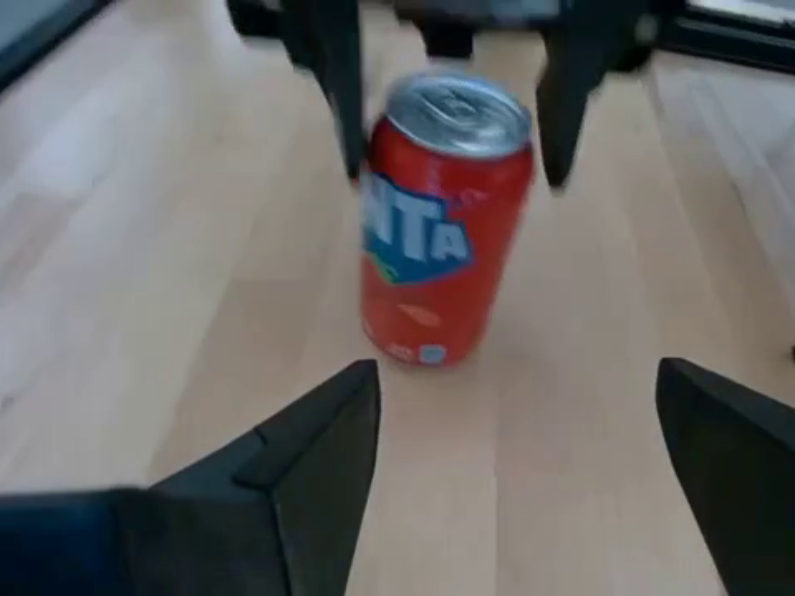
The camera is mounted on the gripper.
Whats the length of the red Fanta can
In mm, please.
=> roughly 123 mm
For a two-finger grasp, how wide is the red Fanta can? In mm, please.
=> roughly 59 mm
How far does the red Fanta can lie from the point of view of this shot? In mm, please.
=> roughly 179 mm
